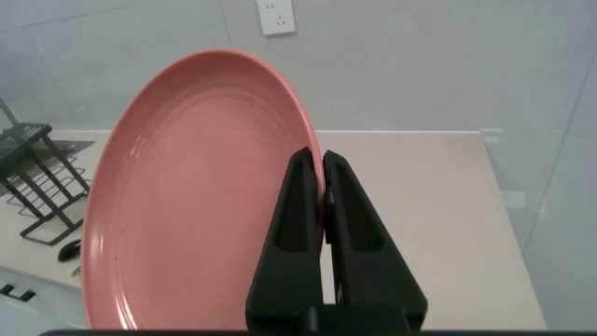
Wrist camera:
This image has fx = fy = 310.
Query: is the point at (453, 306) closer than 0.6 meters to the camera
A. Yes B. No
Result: A
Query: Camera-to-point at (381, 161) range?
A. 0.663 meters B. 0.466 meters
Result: A
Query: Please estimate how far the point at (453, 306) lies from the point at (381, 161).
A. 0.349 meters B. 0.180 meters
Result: A
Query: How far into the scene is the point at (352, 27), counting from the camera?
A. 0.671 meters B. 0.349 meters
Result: A
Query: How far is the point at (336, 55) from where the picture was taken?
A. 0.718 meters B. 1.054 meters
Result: A
